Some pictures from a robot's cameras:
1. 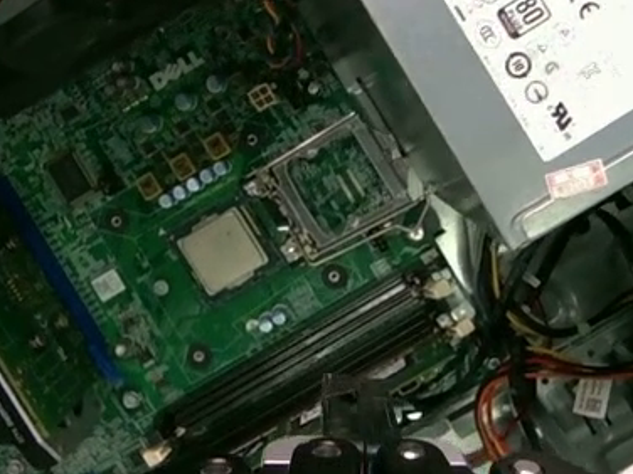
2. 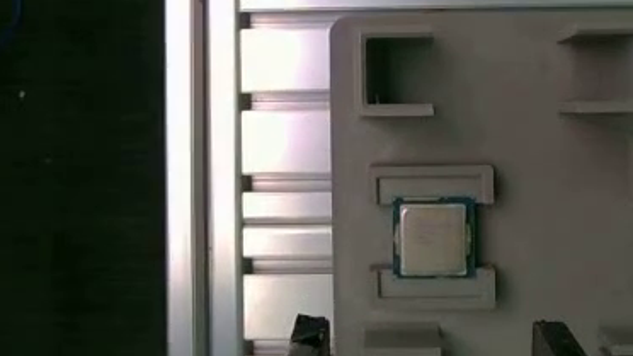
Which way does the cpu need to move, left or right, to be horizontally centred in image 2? Left
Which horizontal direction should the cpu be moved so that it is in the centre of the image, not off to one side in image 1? Right
